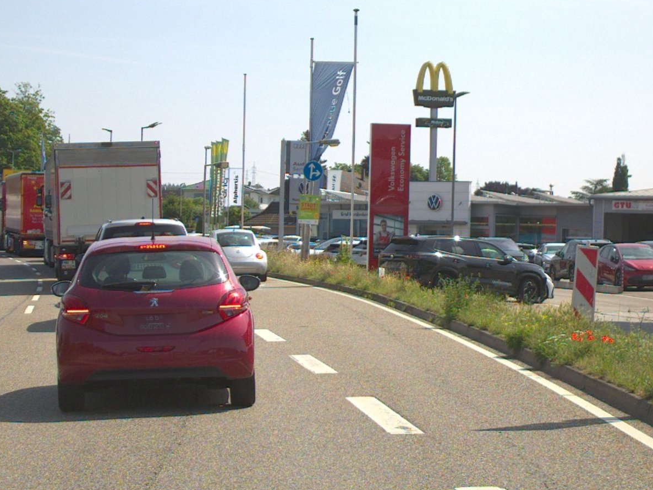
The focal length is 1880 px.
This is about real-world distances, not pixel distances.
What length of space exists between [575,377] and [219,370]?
462cm

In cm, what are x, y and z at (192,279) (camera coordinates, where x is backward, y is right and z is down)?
(-1545, -110, 29)

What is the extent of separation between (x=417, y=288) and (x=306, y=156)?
31286mm

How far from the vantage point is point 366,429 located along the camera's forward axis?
47.0 feet

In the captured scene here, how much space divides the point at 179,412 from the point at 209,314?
0.93m

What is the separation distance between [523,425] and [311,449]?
2089 millimetres

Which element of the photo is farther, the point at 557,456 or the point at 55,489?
the point at 557,456

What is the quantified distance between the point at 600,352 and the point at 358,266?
28.1 m

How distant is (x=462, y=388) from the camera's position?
1777 cm

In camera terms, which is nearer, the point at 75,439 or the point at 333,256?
the point at 75,439

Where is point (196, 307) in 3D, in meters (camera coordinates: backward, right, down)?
(-15.39, -1.06, 0.51)

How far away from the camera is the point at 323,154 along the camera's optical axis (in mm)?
68852

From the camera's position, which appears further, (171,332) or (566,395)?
(566,395)

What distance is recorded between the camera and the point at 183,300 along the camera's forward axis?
15.4 meters

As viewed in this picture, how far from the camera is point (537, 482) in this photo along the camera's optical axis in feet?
36.8

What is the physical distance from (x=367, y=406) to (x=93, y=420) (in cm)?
234

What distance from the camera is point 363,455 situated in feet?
41.3

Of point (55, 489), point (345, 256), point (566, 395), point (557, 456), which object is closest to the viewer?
point (55, 489)

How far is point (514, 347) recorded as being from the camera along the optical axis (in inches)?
909

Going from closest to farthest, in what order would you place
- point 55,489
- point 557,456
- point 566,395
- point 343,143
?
point 55,489
point 557,456
point 566,395
point 343,143

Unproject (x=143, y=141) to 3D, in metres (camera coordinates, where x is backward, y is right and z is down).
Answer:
(-46.52, -4.52, -2.54)

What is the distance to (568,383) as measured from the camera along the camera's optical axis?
1813cm

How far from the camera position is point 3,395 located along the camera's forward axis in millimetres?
17704
